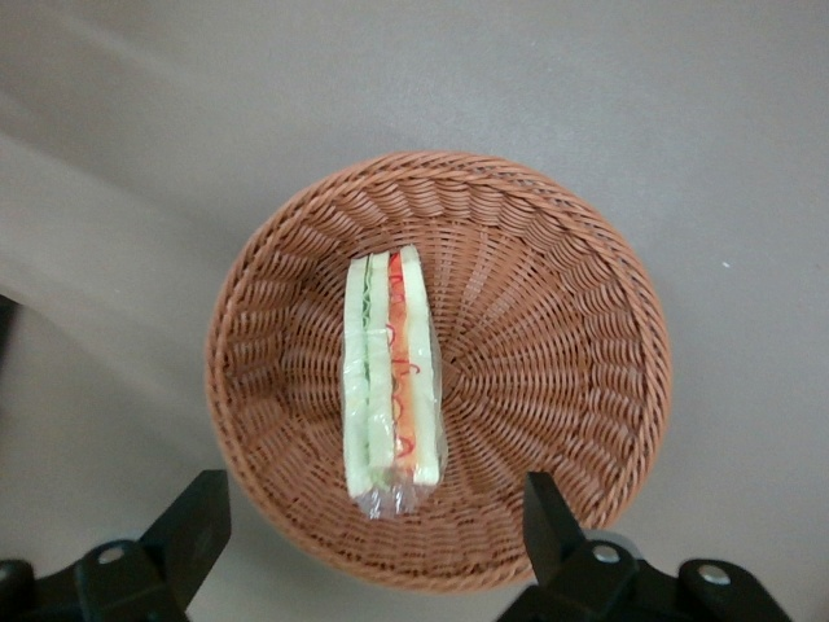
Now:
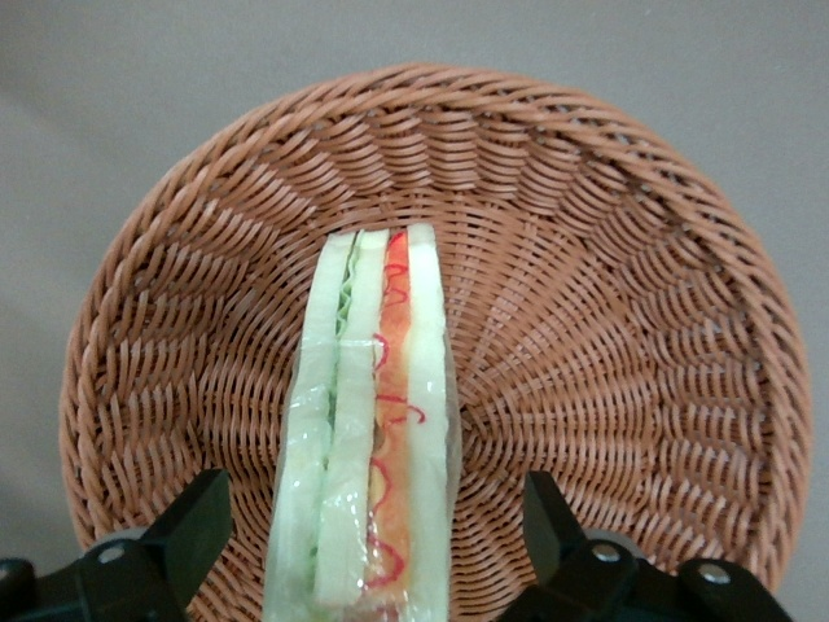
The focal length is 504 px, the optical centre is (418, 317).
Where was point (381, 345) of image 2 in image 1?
[391, 331]
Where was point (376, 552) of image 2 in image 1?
[398, 441]
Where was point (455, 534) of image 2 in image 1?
[460, 442]
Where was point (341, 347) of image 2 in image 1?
[367, 335]
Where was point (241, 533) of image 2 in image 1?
[321, 455]
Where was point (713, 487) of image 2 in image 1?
[622, 393]
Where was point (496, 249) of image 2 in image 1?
[462, 252]
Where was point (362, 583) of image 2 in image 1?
[393, 456]
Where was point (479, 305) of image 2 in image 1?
[456, 290]
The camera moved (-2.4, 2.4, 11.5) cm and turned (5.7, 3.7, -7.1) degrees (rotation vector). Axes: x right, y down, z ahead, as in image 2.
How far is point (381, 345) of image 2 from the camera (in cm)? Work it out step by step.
Match in image 1: (391, 331)
Lens distortion: small
With the camera's turn undone = (391, 331) rotated by (-5.7, -3.7, 7.1) degrees = (353, 376)
Disparity in y = 376 - 345 = 31 px
Pixels from centre = 376 - 317 = 59 px
Depth = (focal length * move down - pixels from centre * move ahead) / disparity = (504 * 2.4 - 59 * 11.5) / 31 = (1209.6 - 678.5) / 31 = 531.1 / 31 = 17.1 cm
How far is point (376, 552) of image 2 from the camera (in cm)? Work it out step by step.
Match in image 1: (398, 441)
Lens distortion: small
With the camera's turn undone = (398, 441) rotated by (-5.7, -3.7, 7.1) degrees = (345, 491)
Disparity in y = 491 - 552 = -61 px
Pixels from centre = 491 - 317 = 174 px
Depth = (focal length * move down - pixels from centre * move ahead) / disparity = (504 * 2.4 - 174 * 11.5) / (-61) = (1209.6 - 2001) / (-61) = -791.4 / (-61) = 13.0 cm
